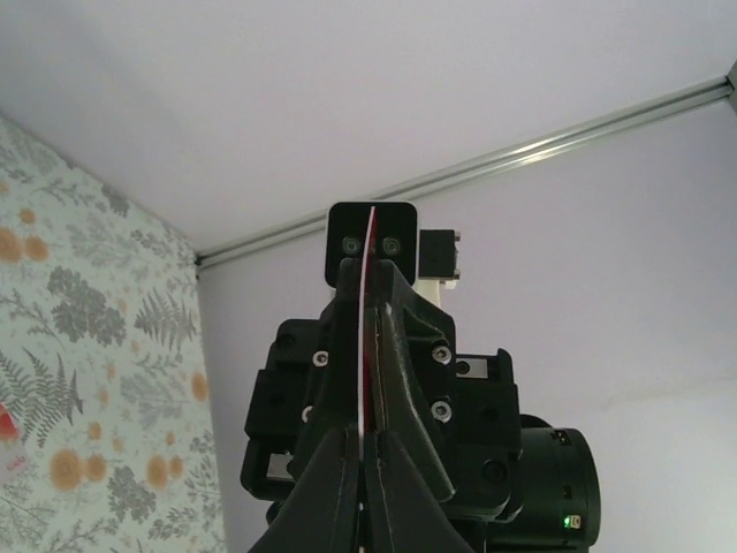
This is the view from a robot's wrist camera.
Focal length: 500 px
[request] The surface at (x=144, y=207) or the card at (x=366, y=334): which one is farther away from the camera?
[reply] The surface at (x=144, y=207)
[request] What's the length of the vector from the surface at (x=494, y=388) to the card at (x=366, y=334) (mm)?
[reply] 90 millimeters
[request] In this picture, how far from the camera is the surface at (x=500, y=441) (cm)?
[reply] 17.8 centimeters
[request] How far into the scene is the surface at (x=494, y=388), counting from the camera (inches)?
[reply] 7.6 inches
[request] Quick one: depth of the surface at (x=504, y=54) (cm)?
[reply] 64.3 centimeters
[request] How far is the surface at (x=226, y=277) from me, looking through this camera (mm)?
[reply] 938 millimeters
